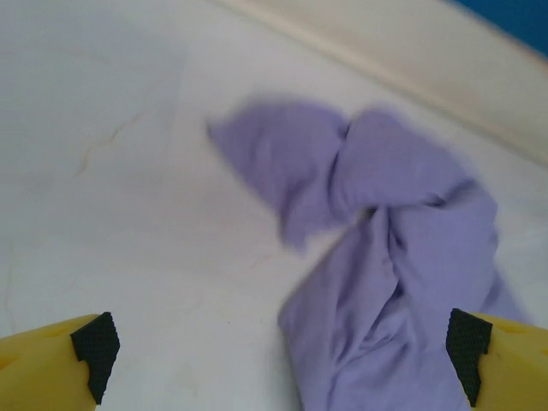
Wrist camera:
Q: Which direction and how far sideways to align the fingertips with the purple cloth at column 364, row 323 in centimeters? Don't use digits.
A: Nine centimetres to the right.
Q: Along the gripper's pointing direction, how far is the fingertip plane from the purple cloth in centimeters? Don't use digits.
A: Nineteen centimetres.
